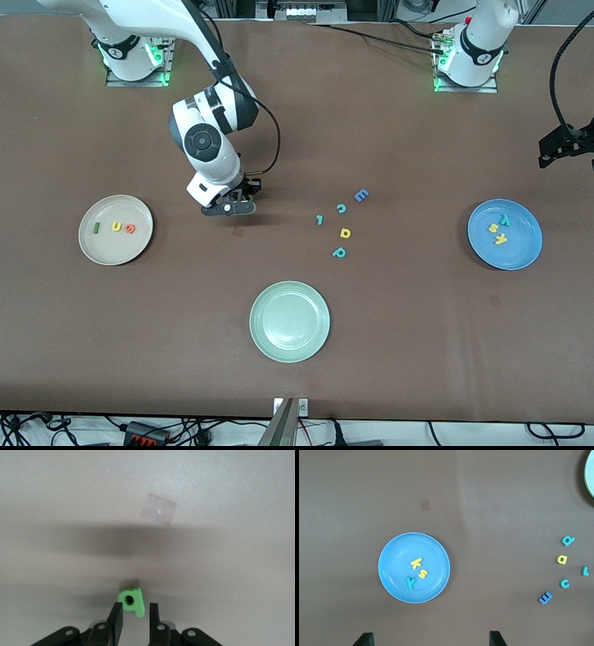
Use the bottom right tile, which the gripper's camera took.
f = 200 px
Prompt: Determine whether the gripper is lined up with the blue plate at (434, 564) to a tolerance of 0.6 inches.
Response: No.

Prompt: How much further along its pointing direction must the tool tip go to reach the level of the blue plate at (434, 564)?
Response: Approximately 15.5 inches.

